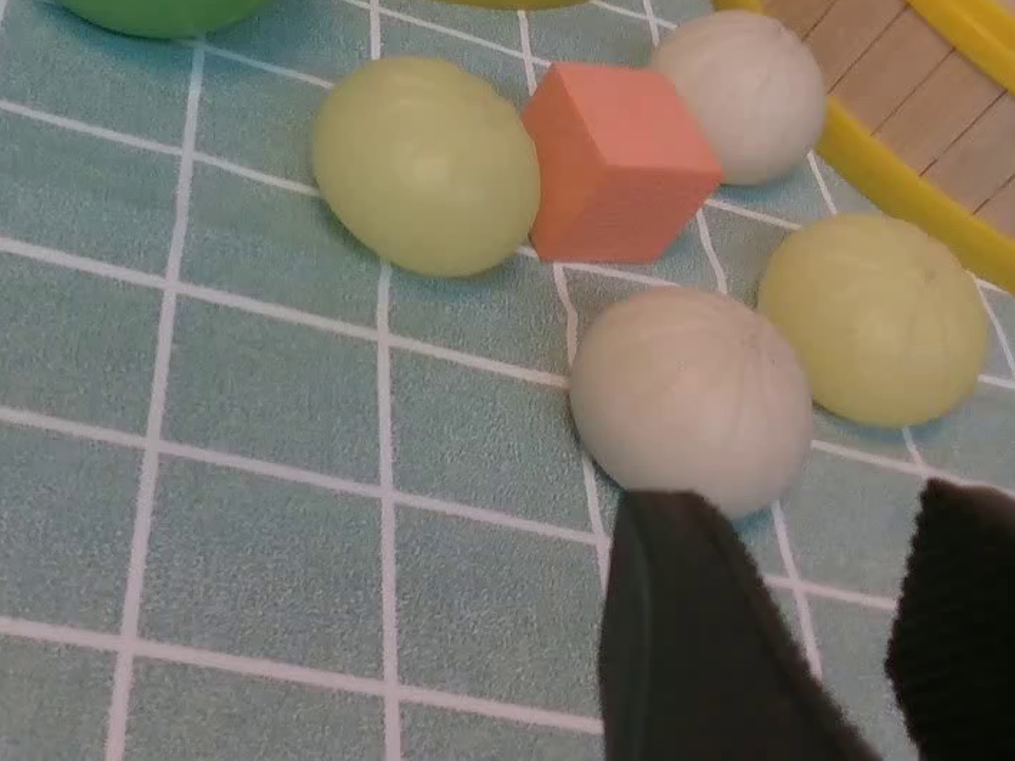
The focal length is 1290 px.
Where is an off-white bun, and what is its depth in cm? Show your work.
Location: (687, 397)
Edge pixels: (573, 364), (813, 428)
Size in pixels = sqrt((813 - 573)**2 + (428 - 364)**2) = 248 px
Real size ~ 5.2 cm
Depth = focal length * real size / size in pixels = 1290 * 5.2 / 248 = 27.0 cm
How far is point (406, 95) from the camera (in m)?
0.29
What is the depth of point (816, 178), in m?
0.39
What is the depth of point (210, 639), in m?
0.22
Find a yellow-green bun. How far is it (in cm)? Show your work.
Location: (876, 317)
Edge pixels: (820, 221), (940, 416)
Size in pixels = sqrt((940 - 820)**2 + (416 - 221)**2) = 229 px
Real size ~ 5.5 cm
Depth = focal length * real size / size in pixels = 1290 * 5.5 / 229 = 31.0 cm
